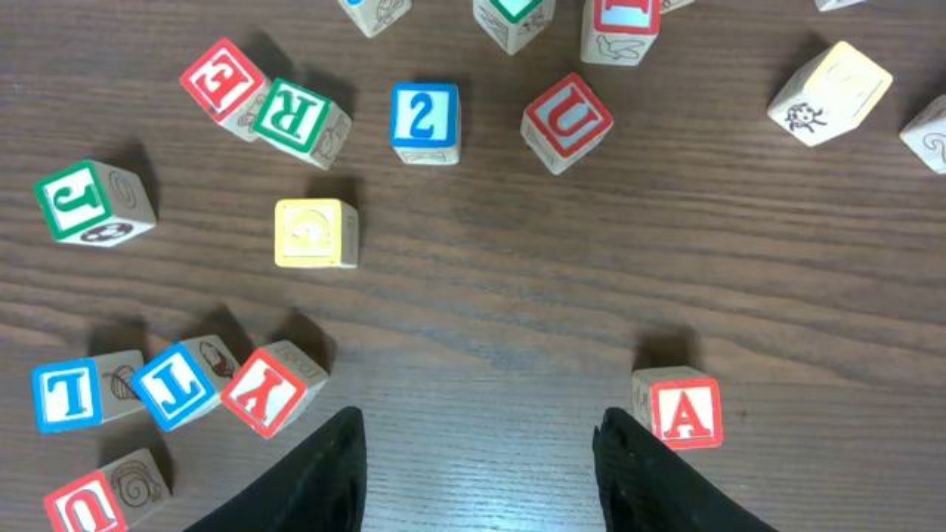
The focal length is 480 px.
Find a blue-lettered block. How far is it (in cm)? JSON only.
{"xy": [424, 102], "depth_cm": 21.7}
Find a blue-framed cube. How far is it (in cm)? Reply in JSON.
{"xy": [67, 396], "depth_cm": 21.5}
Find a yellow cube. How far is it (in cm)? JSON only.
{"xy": [317, 222], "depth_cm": 21.5}
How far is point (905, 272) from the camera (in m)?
0.238
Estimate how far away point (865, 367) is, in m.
0.237
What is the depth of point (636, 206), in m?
0.243
